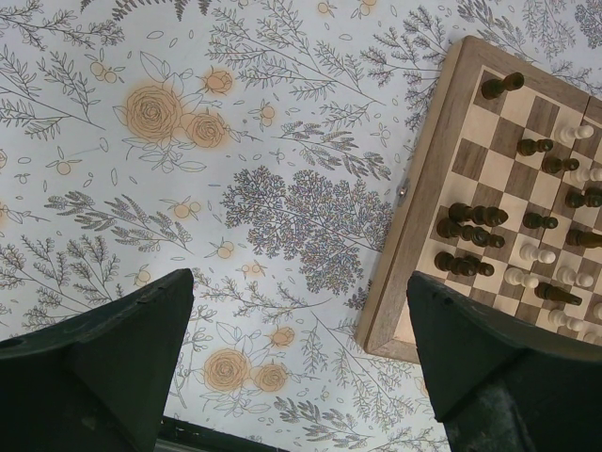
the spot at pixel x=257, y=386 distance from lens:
13 in
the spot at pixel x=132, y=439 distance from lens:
4 in
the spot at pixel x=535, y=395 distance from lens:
3 in
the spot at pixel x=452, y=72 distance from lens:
12 in
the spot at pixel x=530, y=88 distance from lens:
13 in
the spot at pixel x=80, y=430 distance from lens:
3 in
